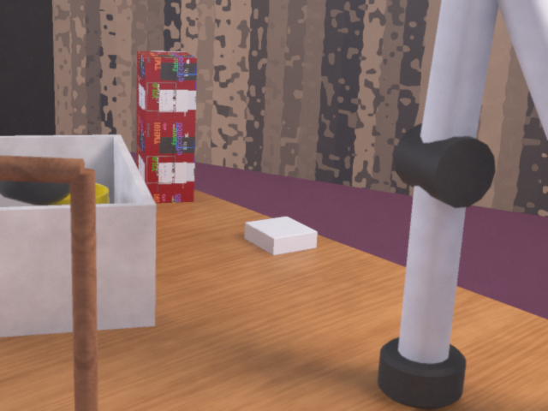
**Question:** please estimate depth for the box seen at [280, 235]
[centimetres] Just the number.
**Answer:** 102.2

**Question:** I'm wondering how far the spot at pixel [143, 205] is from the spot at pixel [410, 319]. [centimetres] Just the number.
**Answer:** 26.1

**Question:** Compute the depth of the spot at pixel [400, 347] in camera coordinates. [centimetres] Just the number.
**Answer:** 70.6

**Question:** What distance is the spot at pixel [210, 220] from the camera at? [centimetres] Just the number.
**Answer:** 113.7

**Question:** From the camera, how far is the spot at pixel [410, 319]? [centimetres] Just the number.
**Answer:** 68.9

